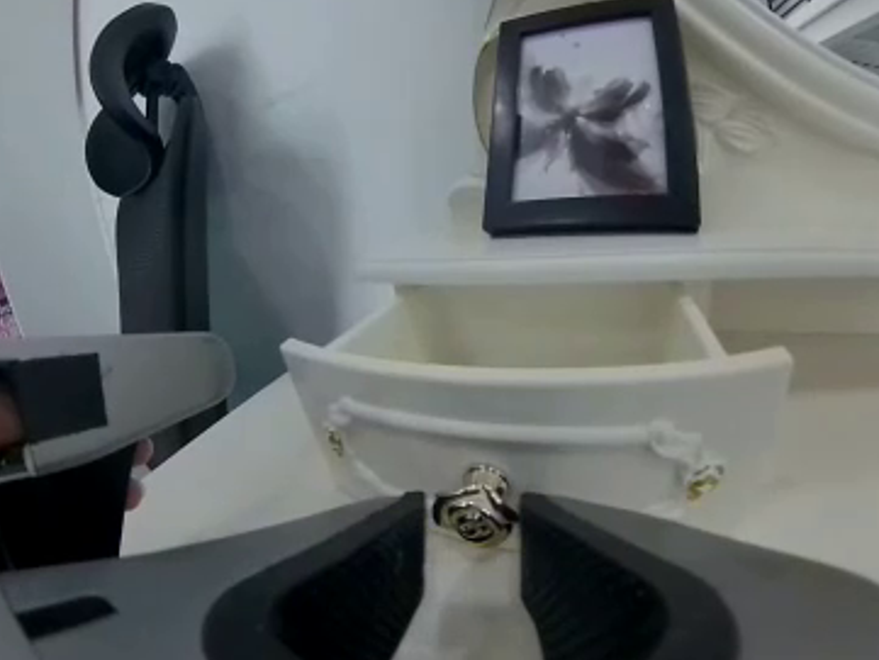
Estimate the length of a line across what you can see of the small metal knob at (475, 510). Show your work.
Actual size ≈ 1.8 cm
Opposite edges: (461, 536), (498, 473)
Size in pixels = √((498 - 461)² + (536 - 473)²) = 73 px
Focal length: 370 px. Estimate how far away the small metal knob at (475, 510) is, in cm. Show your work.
Depth = focal length · actual size / size in pixels = 370 · 1.8 / 73 = 9.1 cm
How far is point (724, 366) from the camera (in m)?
0.074
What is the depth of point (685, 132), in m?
0.157
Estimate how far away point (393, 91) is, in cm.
30.3
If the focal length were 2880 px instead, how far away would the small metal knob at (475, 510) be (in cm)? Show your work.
Depth = focal length · actual size / size in pixels = 2880 · 1.8 / 73 = 71.0 cm
